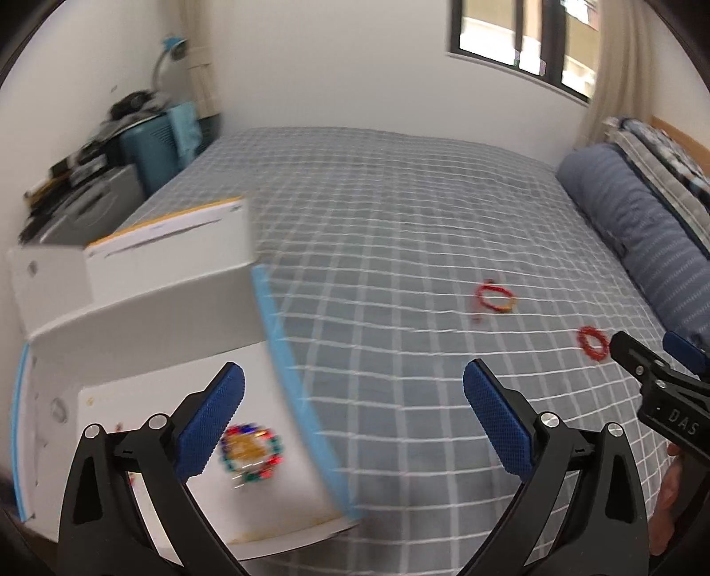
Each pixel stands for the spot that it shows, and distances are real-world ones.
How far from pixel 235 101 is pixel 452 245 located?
110.9cm

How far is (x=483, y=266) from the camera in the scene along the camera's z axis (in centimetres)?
46.0

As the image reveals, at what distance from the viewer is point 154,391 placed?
0.818 feet

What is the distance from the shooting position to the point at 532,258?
496 mm

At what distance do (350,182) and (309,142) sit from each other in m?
0.325

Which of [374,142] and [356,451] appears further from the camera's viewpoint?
[374,142]

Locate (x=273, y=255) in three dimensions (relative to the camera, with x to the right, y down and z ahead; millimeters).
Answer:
(-139, -61, 461)

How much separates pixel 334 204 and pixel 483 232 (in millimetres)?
347

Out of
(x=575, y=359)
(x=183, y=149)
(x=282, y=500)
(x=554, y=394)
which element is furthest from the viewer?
(x=183, y=149)

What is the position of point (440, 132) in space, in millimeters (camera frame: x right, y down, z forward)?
(358, -648, 940)

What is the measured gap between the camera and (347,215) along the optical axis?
1.885 feet

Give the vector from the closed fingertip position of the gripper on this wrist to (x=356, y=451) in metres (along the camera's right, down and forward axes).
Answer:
(0.003, 0.121, 0.101)

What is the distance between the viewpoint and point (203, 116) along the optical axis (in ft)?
2.697

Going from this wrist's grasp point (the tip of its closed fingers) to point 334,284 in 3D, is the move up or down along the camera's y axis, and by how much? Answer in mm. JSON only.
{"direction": "up", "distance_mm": 44}

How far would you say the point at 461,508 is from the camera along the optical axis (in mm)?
184

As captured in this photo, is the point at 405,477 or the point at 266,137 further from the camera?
the point at 266,137

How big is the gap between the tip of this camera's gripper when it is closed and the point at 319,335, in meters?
0.207

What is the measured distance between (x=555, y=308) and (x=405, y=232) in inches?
12.85

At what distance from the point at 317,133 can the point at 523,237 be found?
2.676 ft

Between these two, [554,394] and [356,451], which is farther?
[554,394]

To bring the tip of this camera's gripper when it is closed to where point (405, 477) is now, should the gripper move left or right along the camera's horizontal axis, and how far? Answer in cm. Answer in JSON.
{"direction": "right", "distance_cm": 5.0}

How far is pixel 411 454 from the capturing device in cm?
23.0

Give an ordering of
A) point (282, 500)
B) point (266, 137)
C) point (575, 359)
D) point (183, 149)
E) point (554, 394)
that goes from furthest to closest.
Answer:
point (266, 137) → point (183, 149) → point (575, 359) → point (554, 394) → point (282, 500)

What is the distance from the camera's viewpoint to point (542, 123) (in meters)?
0.796

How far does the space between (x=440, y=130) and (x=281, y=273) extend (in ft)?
3.070

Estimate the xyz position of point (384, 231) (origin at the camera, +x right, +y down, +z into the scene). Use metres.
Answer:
(0.064, -0.118, 0.531)

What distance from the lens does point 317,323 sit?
0.345m
